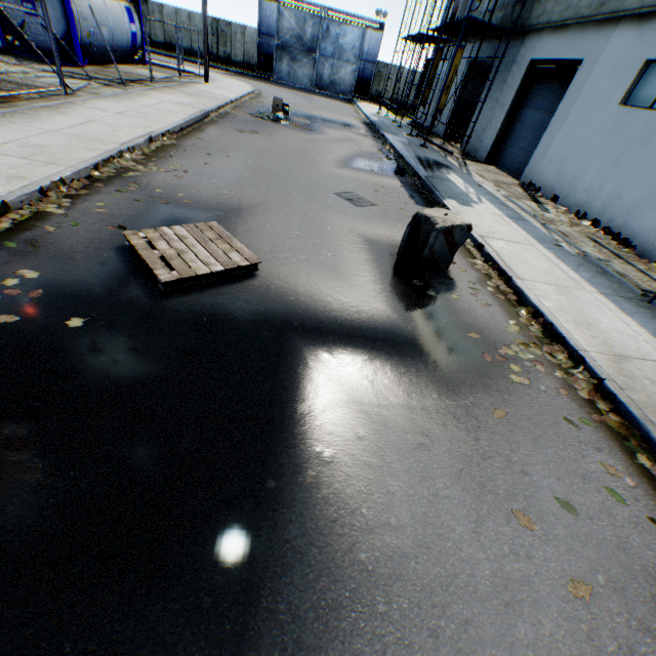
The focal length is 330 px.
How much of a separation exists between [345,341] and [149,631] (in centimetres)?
276

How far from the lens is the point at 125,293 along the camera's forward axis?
12.0 ft

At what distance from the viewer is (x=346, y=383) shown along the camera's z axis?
129 inches

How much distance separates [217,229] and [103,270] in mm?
1673

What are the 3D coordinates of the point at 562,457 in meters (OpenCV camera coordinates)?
(2.21, 1.22, 3.09)

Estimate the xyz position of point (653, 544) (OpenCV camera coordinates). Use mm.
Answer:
(2577, 1717, 2598)

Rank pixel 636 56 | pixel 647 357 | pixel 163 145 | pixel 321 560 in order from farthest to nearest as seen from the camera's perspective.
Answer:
pixel 636 56
pixel 163 145
pixel 647 357
pixel 321 560

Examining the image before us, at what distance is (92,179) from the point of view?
5855 millimetres

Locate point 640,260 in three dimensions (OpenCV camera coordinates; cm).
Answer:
(766, -165, 805)

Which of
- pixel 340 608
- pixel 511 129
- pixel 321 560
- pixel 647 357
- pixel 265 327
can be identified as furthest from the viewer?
pixel 511 129

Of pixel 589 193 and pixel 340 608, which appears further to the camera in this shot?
pixel 589 193

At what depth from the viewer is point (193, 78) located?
19312mm

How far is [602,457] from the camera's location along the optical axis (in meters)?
3.19

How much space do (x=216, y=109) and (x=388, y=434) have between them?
1508 centimetres

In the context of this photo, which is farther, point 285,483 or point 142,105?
point 142,105

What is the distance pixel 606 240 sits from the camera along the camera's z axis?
29.5 ft

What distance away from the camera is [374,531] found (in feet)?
7.43

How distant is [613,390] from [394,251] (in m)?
3.73

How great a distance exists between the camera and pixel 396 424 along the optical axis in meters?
3.01

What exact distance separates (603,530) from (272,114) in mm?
18626

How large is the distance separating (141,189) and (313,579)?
21.6ft

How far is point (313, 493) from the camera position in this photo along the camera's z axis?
7.81ft

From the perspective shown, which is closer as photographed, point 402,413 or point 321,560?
point 321,560
